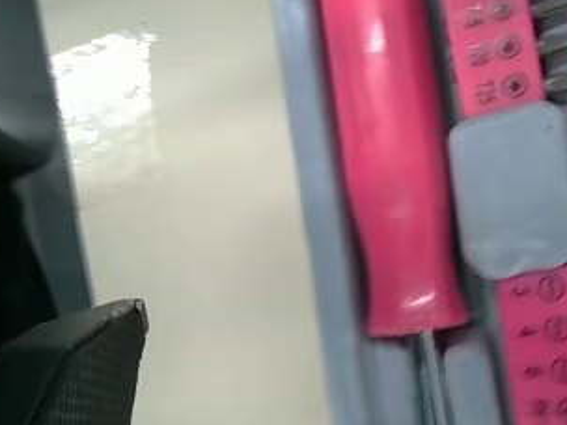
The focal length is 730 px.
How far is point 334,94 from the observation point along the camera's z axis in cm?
15.6

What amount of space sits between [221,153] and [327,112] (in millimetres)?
39

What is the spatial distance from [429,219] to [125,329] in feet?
0.230

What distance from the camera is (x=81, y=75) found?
0.202 metres

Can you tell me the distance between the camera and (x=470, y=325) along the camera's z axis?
0.475ft

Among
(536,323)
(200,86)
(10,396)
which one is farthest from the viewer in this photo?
(200,86)

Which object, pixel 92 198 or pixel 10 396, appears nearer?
pixel 10 396

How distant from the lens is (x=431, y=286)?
0.141 metres

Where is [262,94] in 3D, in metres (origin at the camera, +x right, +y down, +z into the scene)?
(-0.006, -0.029, 0.180)

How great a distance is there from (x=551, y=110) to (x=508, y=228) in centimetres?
2.3

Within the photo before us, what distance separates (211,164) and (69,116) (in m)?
0.047

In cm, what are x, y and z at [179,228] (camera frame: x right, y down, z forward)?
(-2.7, 0.4, 18.7)

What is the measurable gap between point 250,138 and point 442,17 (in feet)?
0.179

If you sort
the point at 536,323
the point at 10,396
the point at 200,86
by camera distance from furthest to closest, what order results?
the point at 200,86, the point at 536,323, the point at 10,396

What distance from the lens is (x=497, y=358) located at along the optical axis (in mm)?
143

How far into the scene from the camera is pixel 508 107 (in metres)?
0.141

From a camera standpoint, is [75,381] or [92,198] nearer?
[75,381]

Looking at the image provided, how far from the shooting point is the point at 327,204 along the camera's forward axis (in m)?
0.153

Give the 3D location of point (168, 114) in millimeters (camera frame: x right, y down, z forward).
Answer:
(-30, -25, 191)

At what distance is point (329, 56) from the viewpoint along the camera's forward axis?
0.156 metres

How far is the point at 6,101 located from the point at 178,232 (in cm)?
15.1

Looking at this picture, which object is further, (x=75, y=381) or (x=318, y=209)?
(x=318, y=209)

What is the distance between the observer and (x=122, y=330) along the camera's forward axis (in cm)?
9.2
